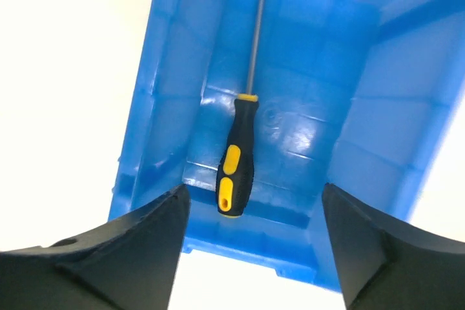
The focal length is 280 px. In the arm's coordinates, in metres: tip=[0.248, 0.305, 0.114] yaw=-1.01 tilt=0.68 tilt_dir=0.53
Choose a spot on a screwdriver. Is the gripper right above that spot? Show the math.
Screwdriver: pixel (234, 162)
Going straight down, the gripper lands at: (255, 157)
Offset right in the picture ~ -0.017 m
Offset up in the picture ~ -0.002 m
Picture right, in the arm's axes = (cos(yaw), sin(yaw)) = (cos(-1.01), sin(-1.01)) = (0.532, -0.847)
Picture up, in the arm's axes = (-sin(yaw), cos(yaw)) = (0.847, 0.532)
Move = offset right * picture right + offset up * picture up = -0.017 * (0.532, -0.847) + (-0.002) * (0.847, 0.532) = (-0.011, 0.013) m
Target = tip + move = (0.248, 0.305) + (-0.011, 0.013) = (0.237, 0.318) m
Distance to move = sqrt((-0.011)**2 + 0.013**2) = 0.017 m
Lined up (within 0.02 m)? 0.017 < 0.02, so yes
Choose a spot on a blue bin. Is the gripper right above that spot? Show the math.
Blue bin: pixel (309, 84)
Going straight down, the gripper lands at: (255, 157)
Offset right in the picture ~ 0.046 m
Offset up in the picture ~ 0.061 m
Picture right, in the arm's axes = (cos(yaw), sin(yaw)) = (cos(-1.01), sin(-1.01)) = (0.532, -0.847)
Picture up, in the arm's axes = (-sin(yaw), cos(yaw)) = (0.847, 0.532)
Move = offset right * picture right + offset up * picture up = 0.046 * (0.532, -0.847) + 0.061 * (0.847, 0.532) = (0.076, -0.007) m
Target = tip + move = (0.248, 0.305) + (0.076, -0.007) = (0.324, 0.298) m
Distance to move = sqrt(0.076**2 + (-0.007)**2) = 0.076 m
Lined up (within 0.02 m)? 0.076 >= 0.02, so no
